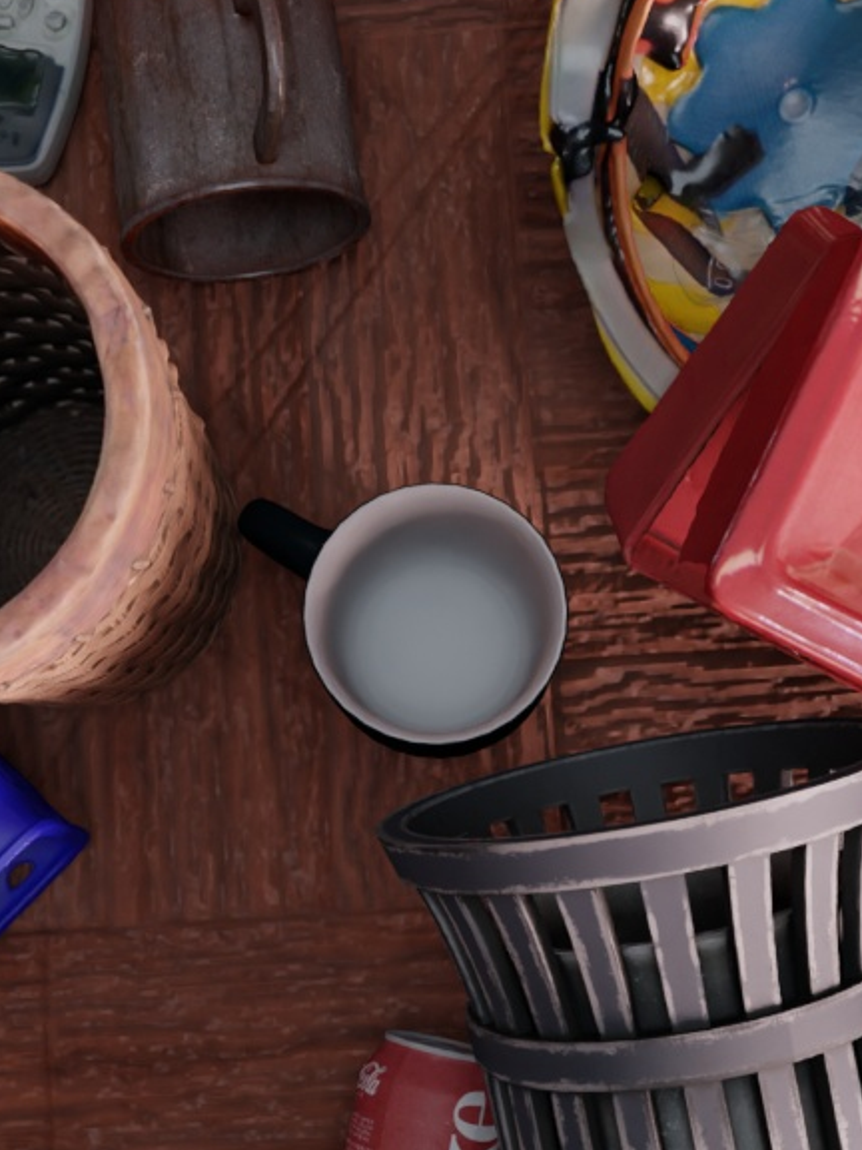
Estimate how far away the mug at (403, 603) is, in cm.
62.8
